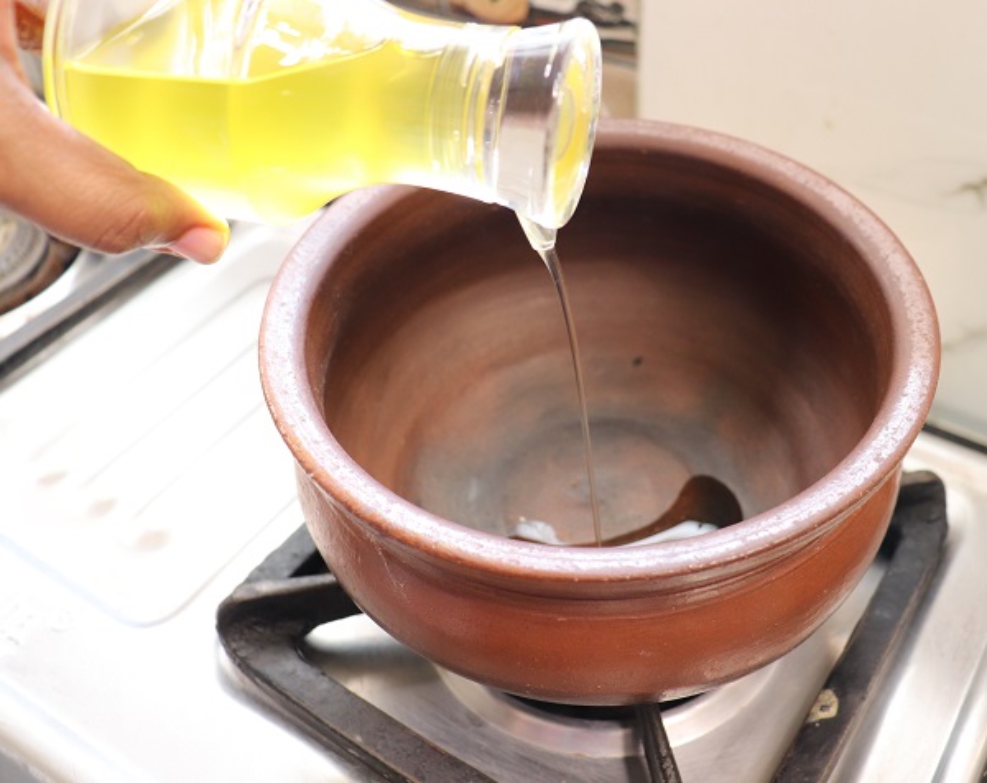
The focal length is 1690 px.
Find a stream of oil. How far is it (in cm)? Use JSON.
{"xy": [558, 280], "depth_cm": 51.2}
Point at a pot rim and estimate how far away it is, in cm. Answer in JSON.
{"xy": [616, 560], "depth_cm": 42.7}
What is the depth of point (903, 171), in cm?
60.3
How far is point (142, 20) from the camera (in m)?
0.466
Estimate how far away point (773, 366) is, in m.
0.577
